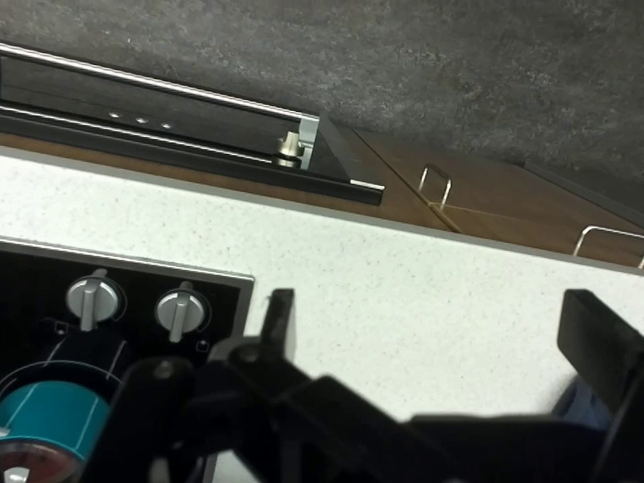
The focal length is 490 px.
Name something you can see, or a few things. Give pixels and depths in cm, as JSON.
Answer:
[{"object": "floor", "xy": [503, 80], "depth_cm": 123.4}]

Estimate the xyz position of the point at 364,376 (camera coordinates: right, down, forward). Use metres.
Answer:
(0.044, 0.140, 0.508)

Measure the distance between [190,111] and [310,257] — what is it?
30.1 centimetres

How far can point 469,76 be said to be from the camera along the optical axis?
122.1cm

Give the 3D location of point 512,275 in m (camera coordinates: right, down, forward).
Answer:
(0.187, 0.033, 0.479)

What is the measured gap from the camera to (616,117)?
4.281 feet

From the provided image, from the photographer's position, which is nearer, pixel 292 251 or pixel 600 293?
pixel 292 251

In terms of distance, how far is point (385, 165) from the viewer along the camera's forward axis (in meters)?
0.831

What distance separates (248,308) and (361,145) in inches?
23.47

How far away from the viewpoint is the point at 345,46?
1.162m

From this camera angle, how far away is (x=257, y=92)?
1176 millimetres

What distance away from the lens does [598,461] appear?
7.5 centimetres

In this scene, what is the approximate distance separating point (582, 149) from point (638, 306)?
3.144ft

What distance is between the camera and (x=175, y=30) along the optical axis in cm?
110.5

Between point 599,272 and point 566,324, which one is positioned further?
point 599,272

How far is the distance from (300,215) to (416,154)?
670 mm

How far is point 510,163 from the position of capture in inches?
51.92

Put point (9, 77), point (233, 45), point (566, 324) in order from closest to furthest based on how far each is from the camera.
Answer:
point (566, 324) → point (9, 77) → point (233, 45)
